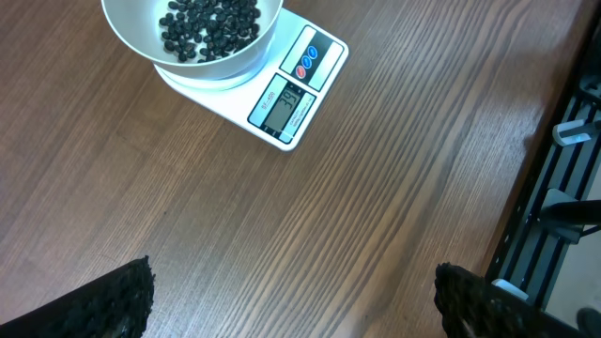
[INFO] depth to the spot at (x=33, y=265): 0.323 meters
[INFO] viewer distance to the spot at (x=95, y=302): 0.070 meters
[INFO] the spot at (x=220, y=30) distance to camera: 0.333 meters
[INFO] the spot at (x=123, y=210) depth value: 0.337 meters
[INFO] the spot at (x=263, y=220) z-depth: 0.342 meters
[INFO] Distance (the spot at (x=263, y=220), the spot at (x=123, y=210)): 0.156 meters
[INFO] the spot at (x=341, y=133) z distance from camera: 0.363 meters
[INFO] camera-to-spot at (x=192, y=142) distance: 0.353 meters
